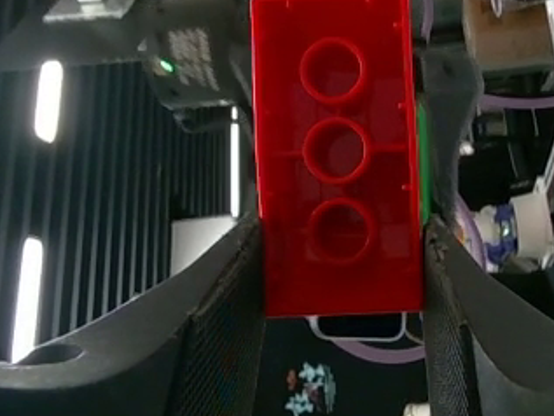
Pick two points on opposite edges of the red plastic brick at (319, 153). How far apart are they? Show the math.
Physical size ≈ 3.1 cm
Opposite edges: (257, 157), (416, 148)
Size in pixels = √((416 - 257)² + (157 - 148)²) = 159 px
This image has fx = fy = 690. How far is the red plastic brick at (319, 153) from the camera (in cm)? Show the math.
Depth = focal length × physical size / size in pixels = 690 × 3.1 / 159 = 13.5 cm
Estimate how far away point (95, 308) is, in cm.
389.3
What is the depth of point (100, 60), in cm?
90.3
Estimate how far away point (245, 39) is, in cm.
31.9
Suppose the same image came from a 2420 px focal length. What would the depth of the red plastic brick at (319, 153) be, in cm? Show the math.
Depth = focal length × physical size / size in pixels = 2420 × 3.1 / 159 = 47.2 cm
